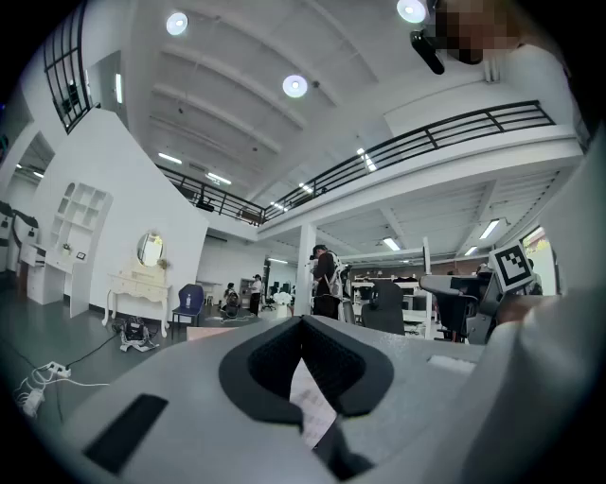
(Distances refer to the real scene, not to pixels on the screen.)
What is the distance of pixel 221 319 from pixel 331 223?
3.538 metres

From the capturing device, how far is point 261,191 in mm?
6000

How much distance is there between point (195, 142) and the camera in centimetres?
447.0

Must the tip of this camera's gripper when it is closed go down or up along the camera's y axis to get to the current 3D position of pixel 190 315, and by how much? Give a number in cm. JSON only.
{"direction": "down", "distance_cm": 97.8}

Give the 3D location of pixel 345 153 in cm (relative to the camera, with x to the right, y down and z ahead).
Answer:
(170.8, -353.3, 492.9)

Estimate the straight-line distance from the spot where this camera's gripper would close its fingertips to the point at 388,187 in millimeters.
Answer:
2399

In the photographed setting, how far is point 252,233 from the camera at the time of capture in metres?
4.623

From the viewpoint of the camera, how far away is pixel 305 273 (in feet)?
8.877

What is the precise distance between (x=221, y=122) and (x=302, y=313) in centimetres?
653.3

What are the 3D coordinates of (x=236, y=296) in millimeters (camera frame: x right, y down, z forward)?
(-1812, 1467, 3682)

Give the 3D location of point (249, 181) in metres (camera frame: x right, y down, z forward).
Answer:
(-2.756, -3.317, 7.068)

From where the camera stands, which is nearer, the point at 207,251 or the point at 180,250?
the point at 180,250

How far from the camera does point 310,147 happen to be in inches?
163.61

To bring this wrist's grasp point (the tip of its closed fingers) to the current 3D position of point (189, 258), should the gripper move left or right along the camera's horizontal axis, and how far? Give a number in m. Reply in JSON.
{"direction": "left", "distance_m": 2.004}

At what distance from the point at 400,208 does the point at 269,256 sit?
473.6 cm

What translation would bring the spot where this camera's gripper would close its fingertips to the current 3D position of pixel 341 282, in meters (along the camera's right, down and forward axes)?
(0.447, 0.382, 1.458)

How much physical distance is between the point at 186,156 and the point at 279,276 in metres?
7.190

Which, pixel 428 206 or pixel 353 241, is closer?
pixel 428 206

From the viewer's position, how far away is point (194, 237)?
2.303m

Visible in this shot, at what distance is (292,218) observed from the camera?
3.455 meters

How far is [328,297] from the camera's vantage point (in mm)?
1603

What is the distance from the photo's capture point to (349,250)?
513.2cm

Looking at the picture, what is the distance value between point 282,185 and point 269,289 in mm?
5106

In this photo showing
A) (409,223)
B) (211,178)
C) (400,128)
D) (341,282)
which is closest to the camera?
(341,282)

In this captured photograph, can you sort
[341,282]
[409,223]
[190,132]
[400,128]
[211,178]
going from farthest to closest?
[211,178] → [190,132] → [409,223] → [400,128] → [341,282]

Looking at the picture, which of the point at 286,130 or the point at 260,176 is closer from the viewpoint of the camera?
the point at 286,130

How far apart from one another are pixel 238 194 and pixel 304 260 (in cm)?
627.9
